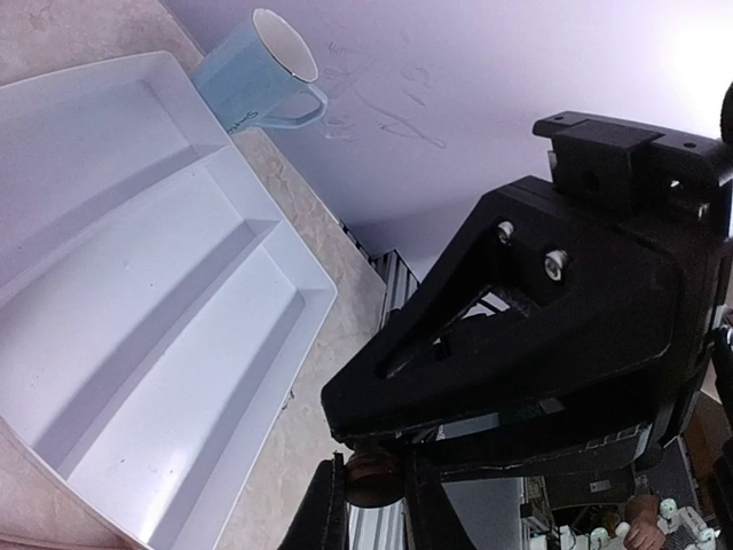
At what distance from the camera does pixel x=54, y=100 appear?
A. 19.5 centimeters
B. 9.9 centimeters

A.

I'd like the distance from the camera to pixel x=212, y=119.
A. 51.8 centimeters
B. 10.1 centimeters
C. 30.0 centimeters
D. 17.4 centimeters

C.

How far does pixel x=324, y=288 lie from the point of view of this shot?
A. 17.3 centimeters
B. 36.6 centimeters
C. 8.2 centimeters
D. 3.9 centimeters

B.

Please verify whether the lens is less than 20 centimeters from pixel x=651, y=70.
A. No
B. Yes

A.

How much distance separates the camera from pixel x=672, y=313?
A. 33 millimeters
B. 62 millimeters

B.

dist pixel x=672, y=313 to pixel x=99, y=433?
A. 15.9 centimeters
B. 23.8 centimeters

B.

